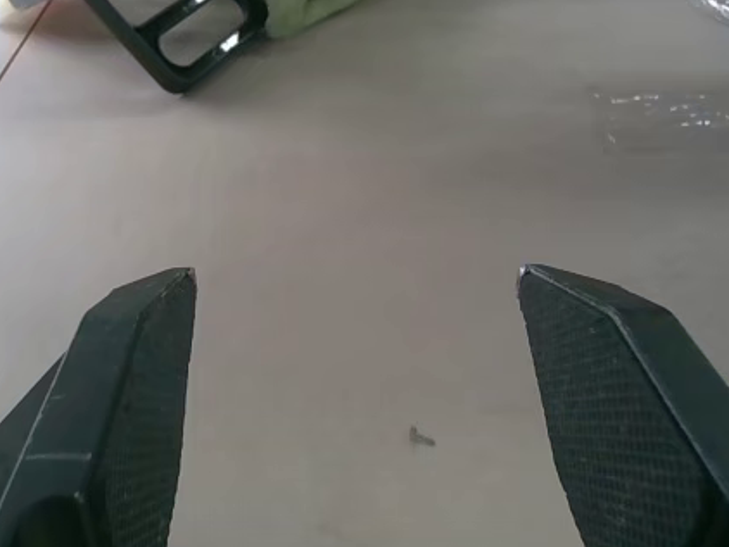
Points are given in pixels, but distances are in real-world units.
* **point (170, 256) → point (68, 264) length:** 3.9 cm
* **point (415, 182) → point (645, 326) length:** 20.9 cm
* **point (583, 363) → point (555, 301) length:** 1.1 cm
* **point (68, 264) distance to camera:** 24.8 cm
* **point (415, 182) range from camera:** 28.0 cm
